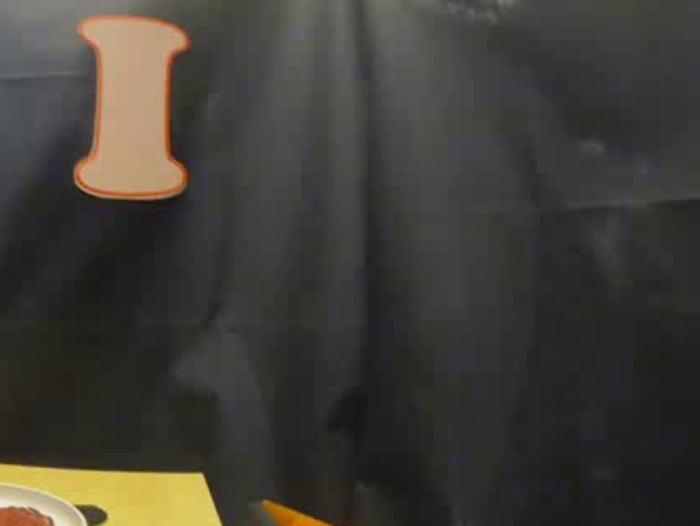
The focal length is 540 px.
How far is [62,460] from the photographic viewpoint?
1.991 feet

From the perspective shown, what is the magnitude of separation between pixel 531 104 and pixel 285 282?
0.49 meters

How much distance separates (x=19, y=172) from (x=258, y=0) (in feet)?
1.55

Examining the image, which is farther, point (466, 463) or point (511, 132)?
point (511, 132)

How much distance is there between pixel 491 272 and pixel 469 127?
0.22 metres

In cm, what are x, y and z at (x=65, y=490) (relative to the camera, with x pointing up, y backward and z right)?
(-30.0, -50.4, -30.1)

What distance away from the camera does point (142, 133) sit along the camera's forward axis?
0.67 meters

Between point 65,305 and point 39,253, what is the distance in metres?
0.09

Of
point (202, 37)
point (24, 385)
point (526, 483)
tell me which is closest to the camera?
point (24, 385)

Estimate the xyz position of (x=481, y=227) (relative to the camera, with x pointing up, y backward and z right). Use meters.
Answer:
(0.053, -0.705, 0.177)

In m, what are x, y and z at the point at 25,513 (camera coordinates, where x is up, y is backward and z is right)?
(-0.271, -0.387, -0.278)

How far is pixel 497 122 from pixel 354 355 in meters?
0.42

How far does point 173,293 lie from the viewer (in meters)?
0.68

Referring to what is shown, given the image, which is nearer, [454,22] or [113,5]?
[113,5]

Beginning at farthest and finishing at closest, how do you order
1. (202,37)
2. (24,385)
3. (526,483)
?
(202,37)
(526,483)
(24,385)

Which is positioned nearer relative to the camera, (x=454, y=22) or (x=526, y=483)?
(x=526, y=483)

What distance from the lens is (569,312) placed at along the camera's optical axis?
2.334 feet

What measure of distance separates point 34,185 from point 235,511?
0.57 m

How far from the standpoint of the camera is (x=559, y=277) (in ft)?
2.35

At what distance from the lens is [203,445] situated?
2.231ft

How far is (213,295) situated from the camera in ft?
2.30

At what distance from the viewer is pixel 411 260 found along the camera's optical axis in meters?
0.69

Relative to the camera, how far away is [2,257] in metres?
0.58
